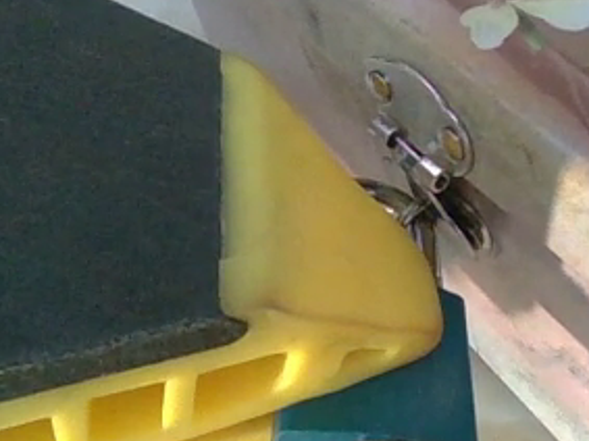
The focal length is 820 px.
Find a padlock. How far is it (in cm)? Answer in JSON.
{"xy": [415, 410], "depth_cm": 9.5}
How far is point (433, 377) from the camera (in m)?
0.099
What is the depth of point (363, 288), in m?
0.088
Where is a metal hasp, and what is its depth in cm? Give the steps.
Location: (421, 130)
Edge pixels: (369, 59), (490, 233)
Size in pixels = sqrt((490 - 369)^2 + (233 - 59)^2) = 212 px
True size ≈ 3.2 cm
Depth = focal length * true size / size in pixels = 820 * 3.2 / 212 = 12.4 cm
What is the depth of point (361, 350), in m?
0.090
